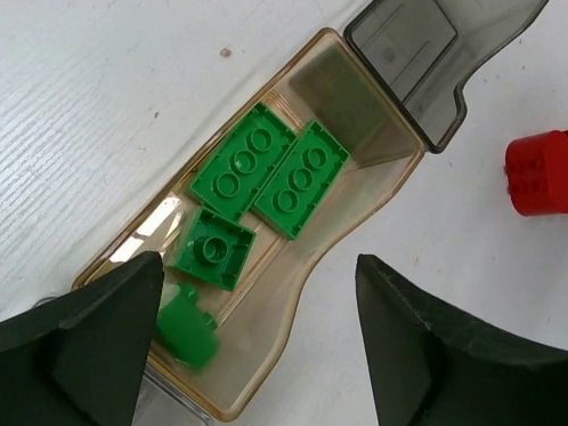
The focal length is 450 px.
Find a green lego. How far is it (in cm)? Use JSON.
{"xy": [300, 181], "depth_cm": 25.7}
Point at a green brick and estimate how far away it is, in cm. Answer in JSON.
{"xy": [211, 249], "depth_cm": 22.4}
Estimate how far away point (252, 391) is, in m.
0.175
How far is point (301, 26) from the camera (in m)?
0.278
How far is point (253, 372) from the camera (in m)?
0.180
